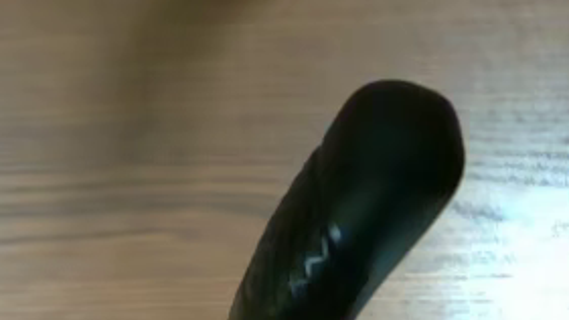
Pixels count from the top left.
Question: Do you think pixel (x=73, y=102) or pixel (x=365, y=286) is closer to the camera?
A: pixel (x=73, y=102)
B: pixel (x=365, y=286)
Answer: B

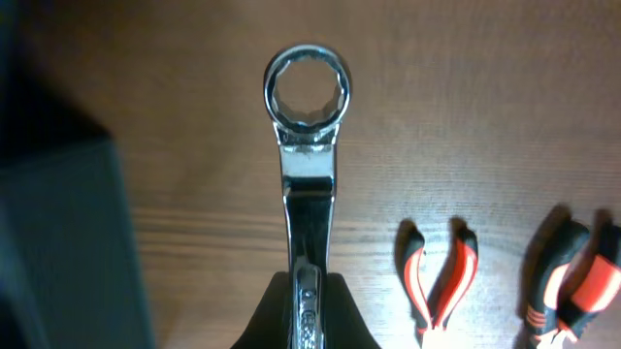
Question: Do you think pixel (x=48, y=77) or pixel (x=424, y=285) is closer to the camera?
A: pixel (x=48, y=77)
B: pixel (x=424, y=285)
Answer: A

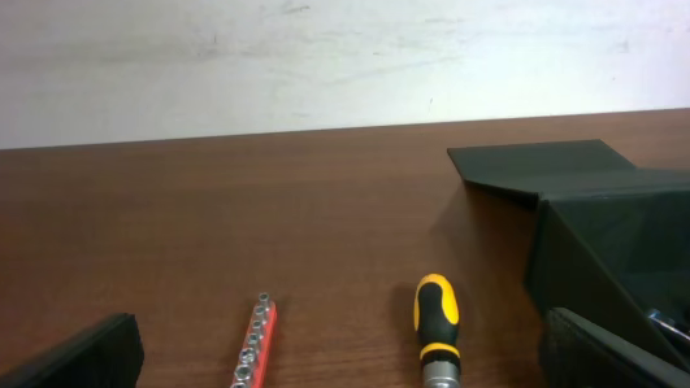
Question: Do you think pixel (x=442, y=321) or pixel (x=478, y=239) is closer to the camera?
A: pixel (x=442, y=321)
B: pixel (x=478, y=239)
Answer: A

